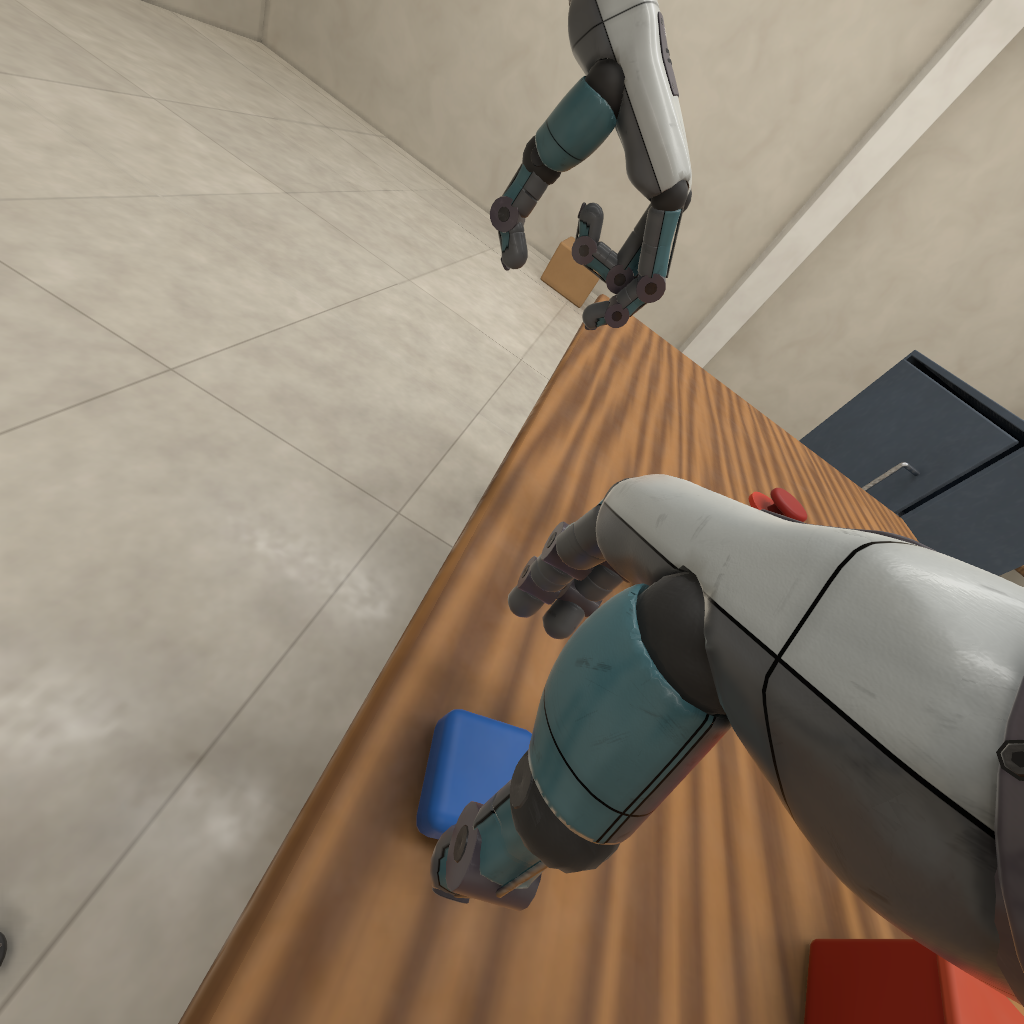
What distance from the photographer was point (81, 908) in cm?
64.4

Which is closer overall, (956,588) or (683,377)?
(956,588)

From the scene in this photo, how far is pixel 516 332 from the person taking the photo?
2.888m

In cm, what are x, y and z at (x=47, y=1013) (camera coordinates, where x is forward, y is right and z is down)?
(58.0, -61.7, 66.6)

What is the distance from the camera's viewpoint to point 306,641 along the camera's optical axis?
3.387 feet

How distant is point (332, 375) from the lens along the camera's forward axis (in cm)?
167.8

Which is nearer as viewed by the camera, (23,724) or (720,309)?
(23,724)

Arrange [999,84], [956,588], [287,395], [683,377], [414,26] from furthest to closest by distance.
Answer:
1. [414,26]
2. [999,84]
3. [287,395]
4. [683,377]
5. [956,588]

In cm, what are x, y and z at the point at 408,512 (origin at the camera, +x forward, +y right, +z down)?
(144.1, -34.2, 0.2)

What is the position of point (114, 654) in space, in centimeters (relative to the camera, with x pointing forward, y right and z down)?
(84.2, -76.7, 27.5)

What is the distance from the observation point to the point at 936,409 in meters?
1.998

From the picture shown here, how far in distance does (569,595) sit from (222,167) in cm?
313.4

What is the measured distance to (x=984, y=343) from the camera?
4.053 m

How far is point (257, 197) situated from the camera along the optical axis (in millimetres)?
2255

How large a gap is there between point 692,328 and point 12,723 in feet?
17.344

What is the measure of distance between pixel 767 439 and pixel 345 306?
73.21 inches

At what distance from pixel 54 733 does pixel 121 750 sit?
10.3 centimetres

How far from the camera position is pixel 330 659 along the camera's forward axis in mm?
1034

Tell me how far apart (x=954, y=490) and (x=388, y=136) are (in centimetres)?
539.8

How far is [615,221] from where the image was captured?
4261 mm

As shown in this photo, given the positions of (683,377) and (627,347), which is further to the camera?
(683,377)

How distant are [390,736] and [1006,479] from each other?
2.411 meters

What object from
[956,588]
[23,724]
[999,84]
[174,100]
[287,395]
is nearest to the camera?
[956,588]
